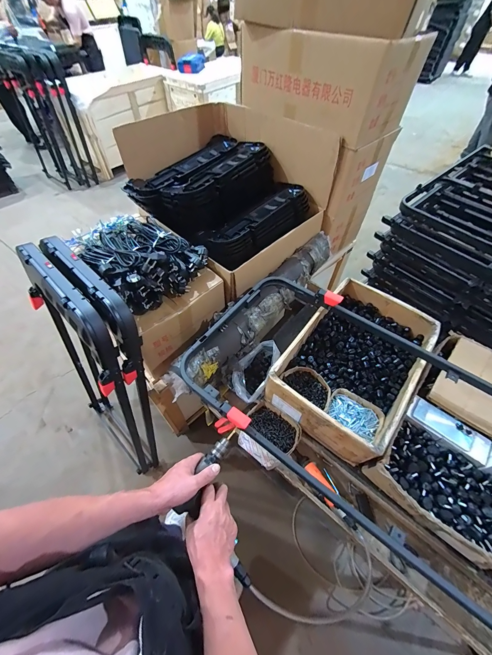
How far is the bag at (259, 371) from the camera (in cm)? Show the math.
Edge pixels: (271, 340), (244, 402)
True span: about 23.0 cm
Span in pixels = sqrt((271 - 244)^2 + (402 - 340)^2) = 68 px
Focal length: about 270 px
Depth = focal length * true span / span in pixels = 270 * 23.0 / 68 = 91.3 cm
